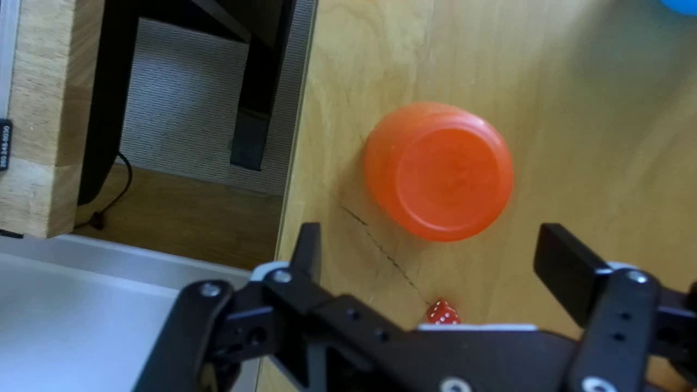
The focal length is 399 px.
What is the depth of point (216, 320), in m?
0.10
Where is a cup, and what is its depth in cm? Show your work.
Position in the image: (452, 177)
Endpoints: (407, 230), (467, 111)
Size in pixels = √((467 − 407)² + (230 − 111)²) = 133 px
Actual size ≈ 5.6 cm
Distance = focal length × actual size / size in pixels = 399 × 5.6 / 133 = 16.8 cm
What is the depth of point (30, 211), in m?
0.30
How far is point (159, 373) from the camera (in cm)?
8.0
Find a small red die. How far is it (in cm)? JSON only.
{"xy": [442, 312], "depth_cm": 26.1}
